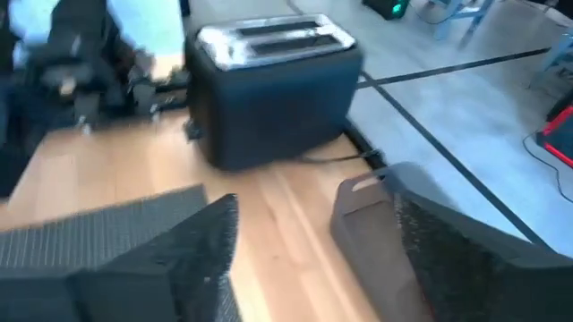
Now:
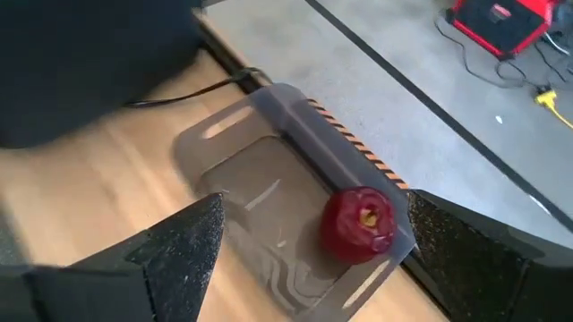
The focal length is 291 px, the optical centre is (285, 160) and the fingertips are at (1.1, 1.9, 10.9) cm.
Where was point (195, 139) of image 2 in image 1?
[347, 189]
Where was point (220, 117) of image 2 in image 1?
[360, 179]
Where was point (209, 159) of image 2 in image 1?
[349, 206]
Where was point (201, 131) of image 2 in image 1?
[355, 184]
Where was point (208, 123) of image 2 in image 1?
[354, 181]
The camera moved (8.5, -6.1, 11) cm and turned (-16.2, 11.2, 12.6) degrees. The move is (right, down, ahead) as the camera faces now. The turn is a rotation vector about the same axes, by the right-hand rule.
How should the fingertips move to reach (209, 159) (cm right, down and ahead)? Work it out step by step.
Same point in image 1: (349, 206)
Lens distortion: small
With the camera's turn undone = (349, 206) rotated by (16.2, -11.2, -12.6) degrees = (290, 115)
Disparity in x = 290 - 209 = 81 px
Pixels from centre = 290 - 285 = 5 px
Depth = (focal length × move right - pixels from centre × move ahead) / disparity = (291 × 8.5 - 5 × 11) / 81 = (2473.5 - 55) / 81 = 2418.5 / 81 = 29.9 cm
Right of the camera = (x - centre x) × depth / focal length = (209 - 285) × 29.9 / 291 = -7.8 cm
Down from the camera = (y - centre y) × depth / focal length = (159 - 160) × 29.9 / 291 = -0.1 cm
From the fingertips = (right, down, depth) - fingertips = (-7.8, -0.1, 29.9) - (1.1, 1.9, 10.9) = (-8.9, -2.0, 19.0) cm
If I closed now, would that point be between the fingertips? no
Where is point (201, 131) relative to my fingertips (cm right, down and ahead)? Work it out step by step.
Same point in image 1: (355, 184)
Lens distortion: small
With the camera's turn undone = (355, 184) rotated by (16.2, -11.2, -12.6) degrees = (292, 92)
Disparity in x = 292 - 201 = 91 px
Pixels from centre = 292 - 285 = 7 px
Depth = (focal length × move right - pixels from centre × move ahead) / disparity = (291 × 8.5 - 7 × 11) / 91 = (2473.5 - 77) / 91 = 2396.5 / 91 = 26.3 cm
Right of the camera = (x - centre x) × depth / focal length = (201 - 285) × 26.3 / 291 = -7.6 cm
Down from the camera = (y - centre y) × depth / focal length = (131 - 160) × 26.3 / 291 = -2.6 cm
From the fingertips = (right, down, depth) - fingertips = (-7.6, -2.6, 26.3) - (1.1, 1.9, 10.9) = (-8.7, -4.5, 15.4) cm
If I closed now, would that point be between the fingertips? no
